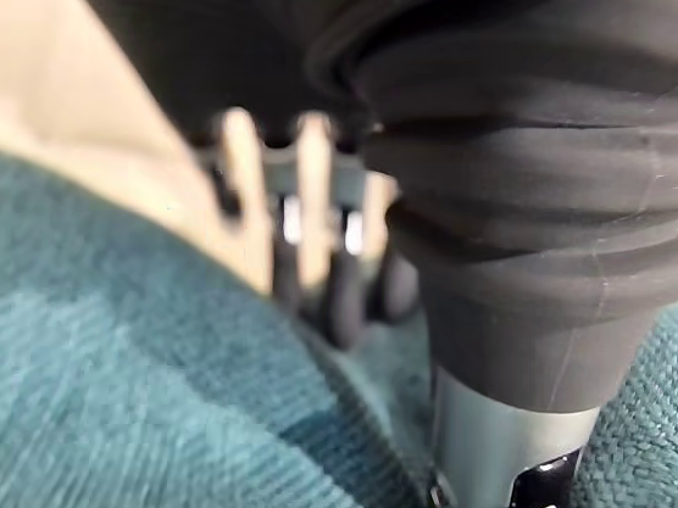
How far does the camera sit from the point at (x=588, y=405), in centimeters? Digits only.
5.9
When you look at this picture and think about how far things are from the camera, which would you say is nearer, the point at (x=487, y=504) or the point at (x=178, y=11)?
point at (x=487, y=504)
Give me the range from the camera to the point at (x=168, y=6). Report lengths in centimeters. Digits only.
9.5
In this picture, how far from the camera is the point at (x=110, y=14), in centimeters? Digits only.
10.0
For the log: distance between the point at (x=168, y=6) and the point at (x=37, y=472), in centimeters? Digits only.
10.1
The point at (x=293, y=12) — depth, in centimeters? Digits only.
7.2
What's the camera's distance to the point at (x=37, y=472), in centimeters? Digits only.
6.1
